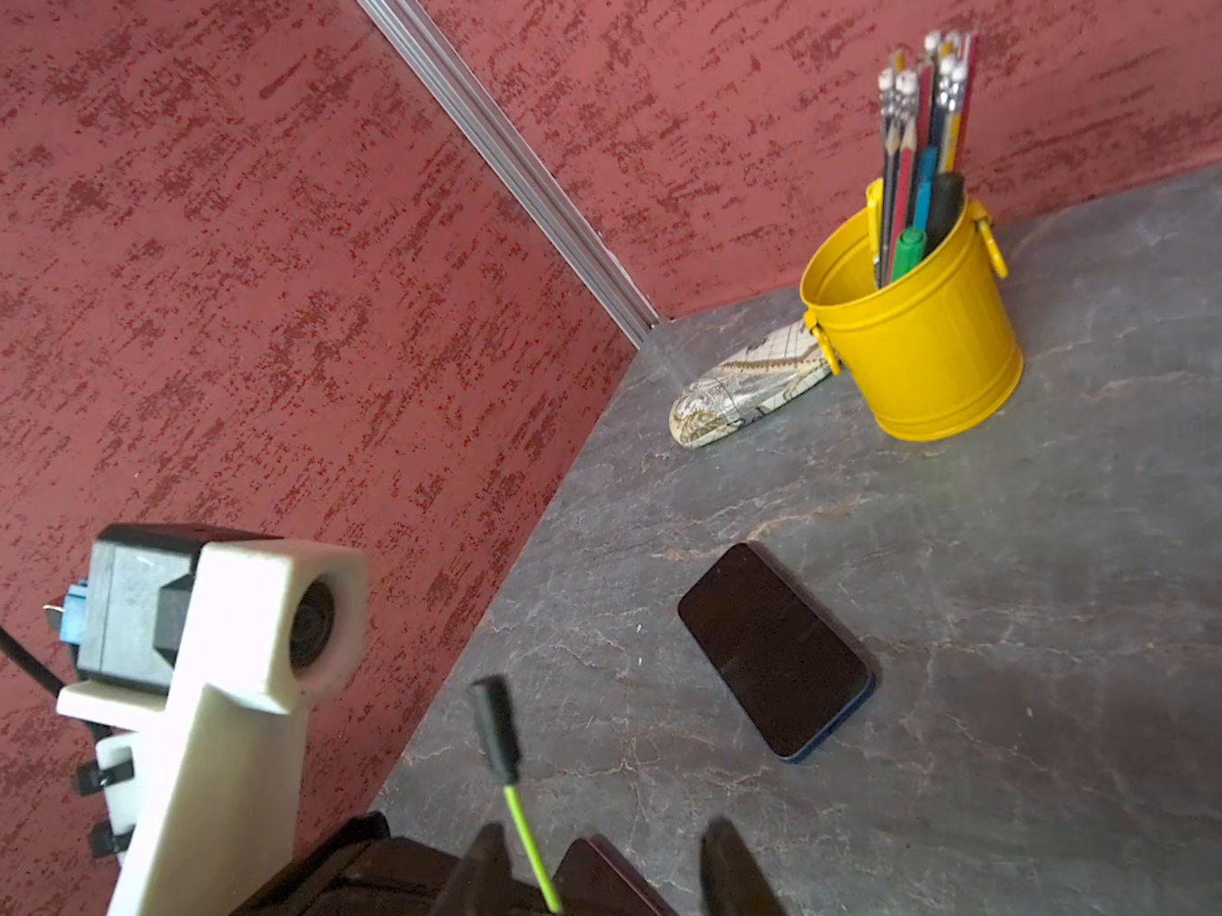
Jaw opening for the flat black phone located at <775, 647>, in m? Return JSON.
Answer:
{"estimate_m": 0.075}
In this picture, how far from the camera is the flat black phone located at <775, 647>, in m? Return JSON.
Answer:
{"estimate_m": 0.377}
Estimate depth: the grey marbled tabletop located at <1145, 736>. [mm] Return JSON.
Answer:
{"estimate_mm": 247}
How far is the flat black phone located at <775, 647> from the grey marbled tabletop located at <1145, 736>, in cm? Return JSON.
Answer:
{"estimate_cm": 17.2}
